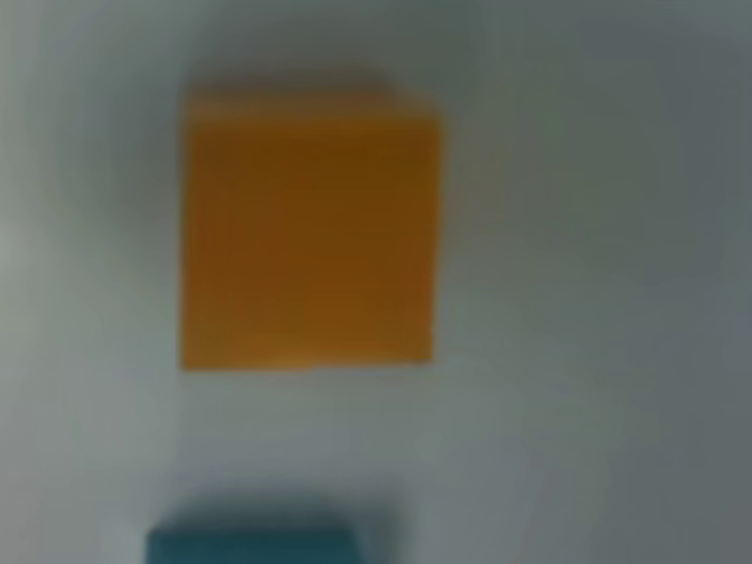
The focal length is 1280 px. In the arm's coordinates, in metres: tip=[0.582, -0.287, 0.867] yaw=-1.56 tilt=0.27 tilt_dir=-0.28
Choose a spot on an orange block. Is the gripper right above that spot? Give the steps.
Orange block: at (308, 189)
Spot straight below the gripper: (294, 305)
Gap right in the picture: about 0.002 m
Gap up in the picture: about 0.018 m
Picture right, in the arm's axes = (cos(yaw), sin(yaw)) = (cos(-1.56), sin(-1.56)) = (0.011, -1.000)
Picture up, in the arm's axes = (-sin(yaw), cos(yaw)) = (1.000, 0.011)
Move = gap right * picture right + gap up * picture up = 0.002 * (0.011, -1.000) + 0.018 * (1.000, 0.011) = (0.018, -0.002) m
New position = tip + move = (0.582, -0.287) + (0.018, -0.002) = (0.600, -0.289) m
Distance to move = sqrt(0.018^2 + (-0.002)^2) = 0.018 m
Lined up (within 0.02 m)? 0.018 < 0.02, so yes
